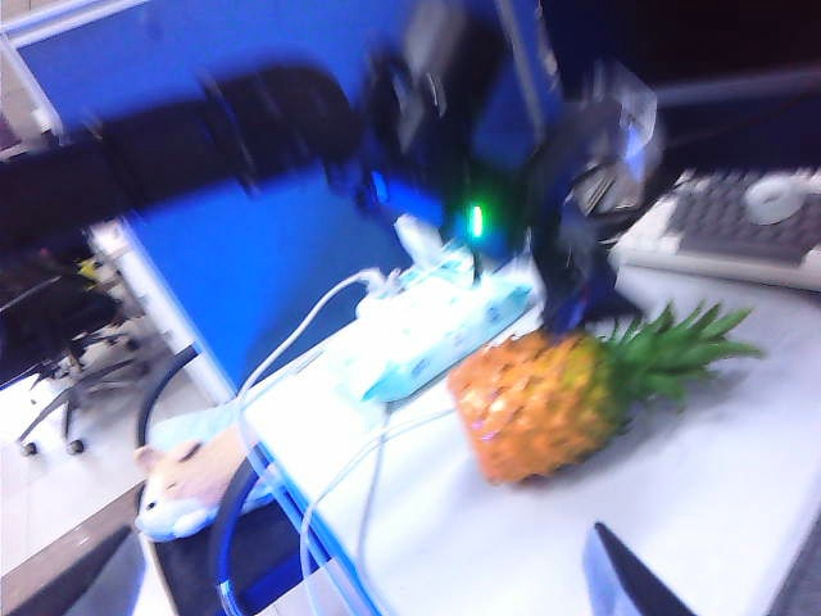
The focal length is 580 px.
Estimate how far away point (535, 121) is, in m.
0.945
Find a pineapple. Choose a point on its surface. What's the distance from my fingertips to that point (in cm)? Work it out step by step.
Where the fingertips would meet: at (363, 533), depth ≈ 9.6 cm
Pineapple: at (543, 401), depth ≈ 40.1 cm
Ahead = object depth - fingertip depth = 40.1 - 9.6 = 30.5 cm
Right of the fingertips ≈ 9.5 cm
Down from the fingertips ≈ 2.8 cm
Total distance = √(ahead² + right² + down²) = √(30.5² + 9.5² + 2.8²) = 32.1 cm
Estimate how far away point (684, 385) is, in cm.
47.7
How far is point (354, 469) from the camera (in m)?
0.542
